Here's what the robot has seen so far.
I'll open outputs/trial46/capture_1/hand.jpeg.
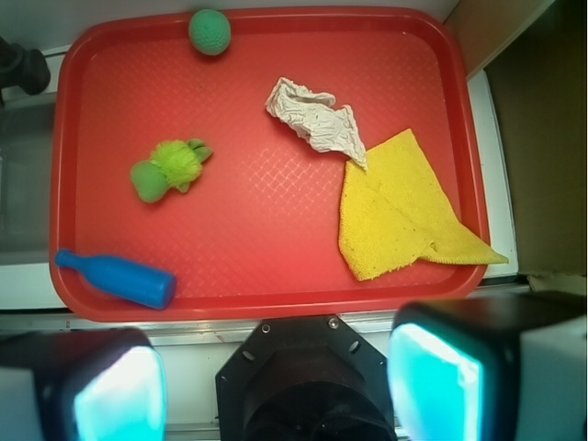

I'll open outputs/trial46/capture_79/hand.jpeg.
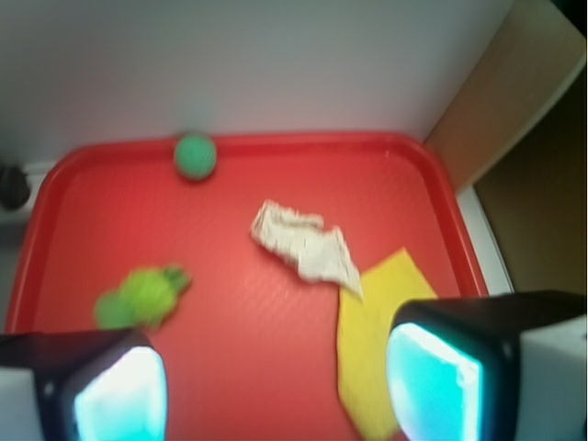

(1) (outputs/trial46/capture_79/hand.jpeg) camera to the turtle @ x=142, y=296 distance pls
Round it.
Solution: about 0.26 metres
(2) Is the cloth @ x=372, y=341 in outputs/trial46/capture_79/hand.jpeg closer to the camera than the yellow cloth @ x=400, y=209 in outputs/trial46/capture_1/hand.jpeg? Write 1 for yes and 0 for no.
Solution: 1
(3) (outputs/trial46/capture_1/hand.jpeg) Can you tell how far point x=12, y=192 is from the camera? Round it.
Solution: about 0.34 metres
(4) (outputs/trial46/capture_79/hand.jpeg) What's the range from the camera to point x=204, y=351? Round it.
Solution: about 0.27 metres
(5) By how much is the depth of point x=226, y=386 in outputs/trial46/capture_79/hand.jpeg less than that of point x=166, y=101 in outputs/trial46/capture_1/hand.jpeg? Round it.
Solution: 0.07 metres
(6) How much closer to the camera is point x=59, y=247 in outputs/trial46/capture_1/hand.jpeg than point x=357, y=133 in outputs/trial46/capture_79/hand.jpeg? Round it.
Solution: 0.06 metres
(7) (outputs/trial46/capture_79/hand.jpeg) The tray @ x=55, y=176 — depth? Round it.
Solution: about 0.33 metres
